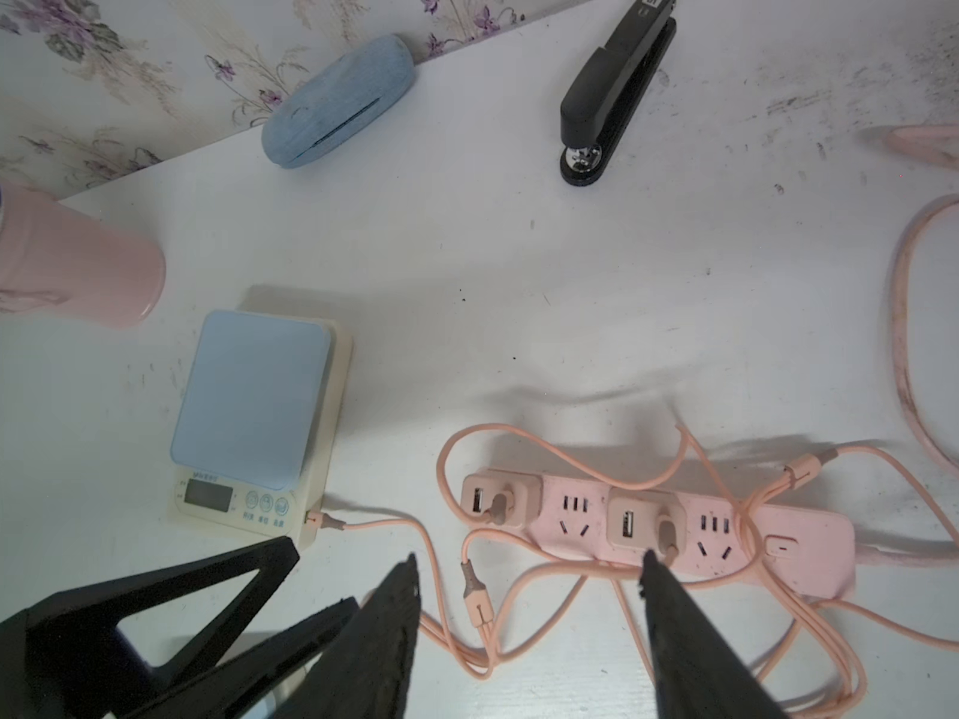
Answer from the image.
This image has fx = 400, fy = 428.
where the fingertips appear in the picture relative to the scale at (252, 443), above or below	below
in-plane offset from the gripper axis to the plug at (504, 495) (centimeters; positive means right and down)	-1, 8
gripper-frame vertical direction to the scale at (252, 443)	down
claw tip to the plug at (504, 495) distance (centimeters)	13
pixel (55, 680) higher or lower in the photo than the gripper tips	lower
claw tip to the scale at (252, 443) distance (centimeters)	31
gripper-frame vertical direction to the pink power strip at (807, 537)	down
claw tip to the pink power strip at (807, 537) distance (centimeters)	22
